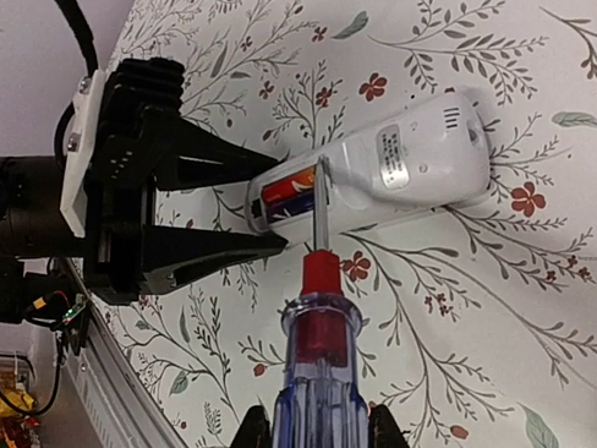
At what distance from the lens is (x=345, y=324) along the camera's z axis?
4.19 inches

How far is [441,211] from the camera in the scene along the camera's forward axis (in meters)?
0.18

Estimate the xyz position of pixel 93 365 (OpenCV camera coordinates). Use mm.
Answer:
(-240, 166, 432)

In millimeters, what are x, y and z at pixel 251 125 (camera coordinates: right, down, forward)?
(-33, -68, 284)

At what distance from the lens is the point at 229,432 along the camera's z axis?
0.817 ft

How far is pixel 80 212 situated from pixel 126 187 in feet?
0.09

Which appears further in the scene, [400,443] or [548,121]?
[548,121]

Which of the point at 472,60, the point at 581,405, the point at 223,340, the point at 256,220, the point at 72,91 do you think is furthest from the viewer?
the point at 72,91

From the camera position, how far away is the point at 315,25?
0.26m

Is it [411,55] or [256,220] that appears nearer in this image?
[411,55]

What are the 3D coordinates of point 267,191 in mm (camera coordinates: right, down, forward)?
(-17, -18, 226)

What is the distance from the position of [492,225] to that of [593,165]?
1.92 inches

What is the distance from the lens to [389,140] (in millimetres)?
172

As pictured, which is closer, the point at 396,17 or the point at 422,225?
the point at 422,225

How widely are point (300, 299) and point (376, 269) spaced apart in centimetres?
8.9

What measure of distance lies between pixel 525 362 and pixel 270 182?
15.3 cm

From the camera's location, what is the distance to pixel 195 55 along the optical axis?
0.37m

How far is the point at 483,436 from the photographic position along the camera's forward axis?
0.469ft

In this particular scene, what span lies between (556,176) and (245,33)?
0.871 ft

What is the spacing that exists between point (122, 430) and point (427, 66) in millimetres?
404

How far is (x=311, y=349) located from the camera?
0.327 feet

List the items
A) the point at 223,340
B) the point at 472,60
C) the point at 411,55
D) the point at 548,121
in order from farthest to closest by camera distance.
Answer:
the point at 223,340
the point at 411,55
the point at 472,60
the point at 548,121

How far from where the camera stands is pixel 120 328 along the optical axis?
1.263 feet
